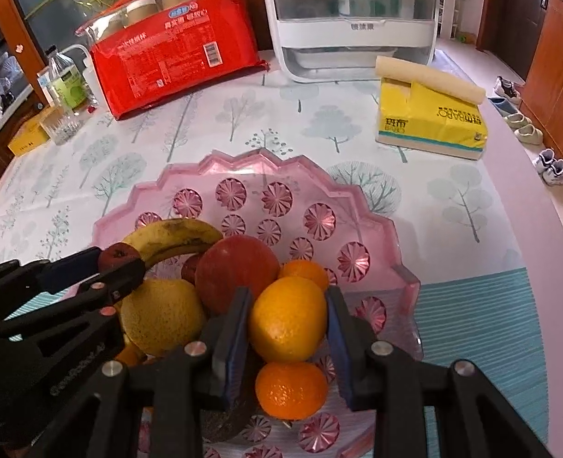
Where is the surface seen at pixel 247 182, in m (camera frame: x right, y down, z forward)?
(-0.030, -0.040, 0.244)

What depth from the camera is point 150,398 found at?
6.5cm

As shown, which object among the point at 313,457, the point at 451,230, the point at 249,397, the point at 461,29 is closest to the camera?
the point at 313,457

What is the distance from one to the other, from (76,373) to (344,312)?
0.099 m

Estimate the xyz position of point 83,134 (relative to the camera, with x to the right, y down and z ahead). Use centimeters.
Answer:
(-41.5, -19.3, 45.8)

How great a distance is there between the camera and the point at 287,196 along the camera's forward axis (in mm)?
234

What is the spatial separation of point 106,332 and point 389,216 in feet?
0.824

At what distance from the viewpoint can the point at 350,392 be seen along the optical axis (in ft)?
0.220

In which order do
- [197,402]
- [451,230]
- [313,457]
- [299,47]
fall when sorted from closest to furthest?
[197,402], [313,457], [451,230], [299,47]

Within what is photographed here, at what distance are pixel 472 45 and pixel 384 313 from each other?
3281 millimetres

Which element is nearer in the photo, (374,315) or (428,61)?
(374,315)

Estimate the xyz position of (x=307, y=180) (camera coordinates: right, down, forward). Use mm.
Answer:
(21, -38, 222)

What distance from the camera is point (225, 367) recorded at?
0.239ft

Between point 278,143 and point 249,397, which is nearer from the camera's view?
point 249,397

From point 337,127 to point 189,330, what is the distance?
290 millimetres

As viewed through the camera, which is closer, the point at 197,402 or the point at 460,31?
the point at 197,402

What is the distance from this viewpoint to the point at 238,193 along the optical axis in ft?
0.812

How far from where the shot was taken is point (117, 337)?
9.3 centimetres

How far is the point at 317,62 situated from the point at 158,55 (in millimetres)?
263

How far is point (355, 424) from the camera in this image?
0.427 feet

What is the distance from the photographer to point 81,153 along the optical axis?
418mm

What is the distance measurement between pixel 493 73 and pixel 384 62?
2475 mm

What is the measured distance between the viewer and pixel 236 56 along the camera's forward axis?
0.405m
